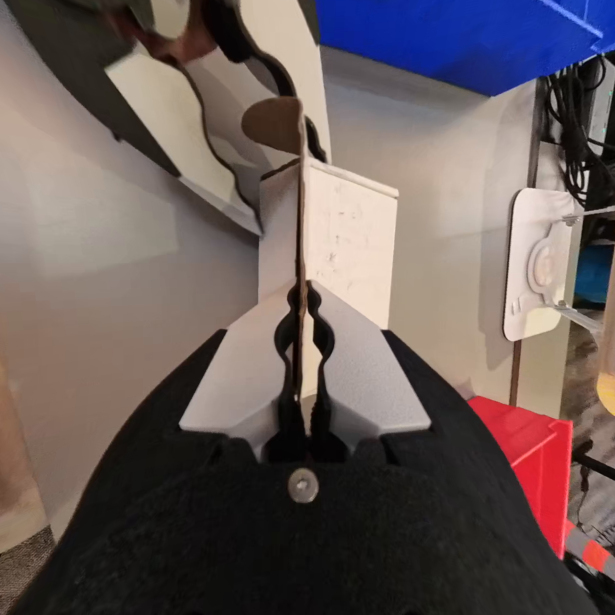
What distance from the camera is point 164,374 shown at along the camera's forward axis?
0.208 meters

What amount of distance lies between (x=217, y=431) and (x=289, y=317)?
0.050 m

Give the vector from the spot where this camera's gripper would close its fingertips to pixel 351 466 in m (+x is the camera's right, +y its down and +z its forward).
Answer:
(0.010, 0.047, -0.100)

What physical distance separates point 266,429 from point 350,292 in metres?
0.132

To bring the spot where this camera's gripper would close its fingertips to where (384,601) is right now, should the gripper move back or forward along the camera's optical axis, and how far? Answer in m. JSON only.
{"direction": "back", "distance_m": 0.115}

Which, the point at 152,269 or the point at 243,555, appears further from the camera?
the point at 152,269

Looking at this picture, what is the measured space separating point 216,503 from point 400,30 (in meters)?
0.320

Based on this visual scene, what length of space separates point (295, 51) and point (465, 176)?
0.950 ft

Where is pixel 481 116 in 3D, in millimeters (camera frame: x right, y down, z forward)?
(213, -234, 316)

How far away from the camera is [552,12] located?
19.3 cm

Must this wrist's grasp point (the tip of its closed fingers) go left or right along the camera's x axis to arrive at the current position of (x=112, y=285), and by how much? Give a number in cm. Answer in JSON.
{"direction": "left", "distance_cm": 14.0}

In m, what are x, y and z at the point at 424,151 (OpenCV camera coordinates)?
(0.131, -0.174, 0.287)

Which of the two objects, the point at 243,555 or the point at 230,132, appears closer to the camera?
the point at 243,555

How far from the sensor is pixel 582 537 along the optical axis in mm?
1209

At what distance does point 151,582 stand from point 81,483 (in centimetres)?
23.2

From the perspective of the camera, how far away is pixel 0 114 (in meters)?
0.151

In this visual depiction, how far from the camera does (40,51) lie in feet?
0.266

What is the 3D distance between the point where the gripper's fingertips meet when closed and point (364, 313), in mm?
67

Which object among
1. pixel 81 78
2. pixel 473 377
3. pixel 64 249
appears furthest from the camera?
pixel 473 377

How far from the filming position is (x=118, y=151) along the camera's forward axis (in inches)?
6.94

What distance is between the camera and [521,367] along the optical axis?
43.6 centimetres

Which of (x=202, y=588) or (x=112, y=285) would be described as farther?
(x=112, y=285)

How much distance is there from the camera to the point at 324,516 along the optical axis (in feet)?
0.149

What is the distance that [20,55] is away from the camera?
0.497ft

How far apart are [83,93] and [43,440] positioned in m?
0.219

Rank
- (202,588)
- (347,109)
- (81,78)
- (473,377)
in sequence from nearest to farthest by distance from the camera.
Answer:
(202,588) → (81,78) → (347,109) → (473,377)

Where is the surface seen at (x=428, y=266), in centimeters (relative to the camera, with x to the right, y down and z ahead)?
(14.8, -5.0, 31.5)
